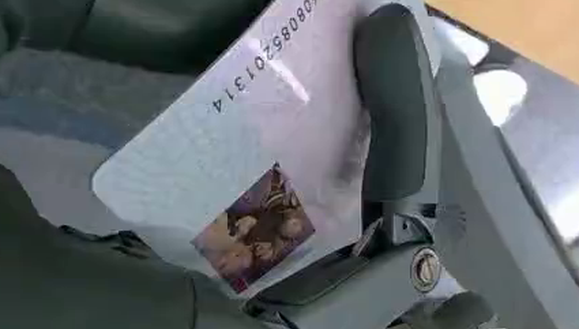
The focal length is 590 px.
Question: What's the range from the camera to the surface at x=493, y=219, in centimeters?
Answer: ~121.6 cm

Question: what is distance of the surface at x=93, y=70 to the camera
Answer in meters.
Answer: ~1.436 m

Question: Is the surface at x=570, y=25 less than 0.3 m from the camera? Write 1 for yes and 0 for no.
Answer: 0

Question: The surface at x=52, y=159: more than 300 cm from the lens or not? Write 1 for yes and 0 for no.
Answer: 0

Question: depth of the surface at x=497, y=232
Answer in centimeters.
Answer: ~119.8 cm

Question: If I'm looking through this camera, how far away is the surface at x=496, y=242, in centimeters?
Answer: ~119.8 cm

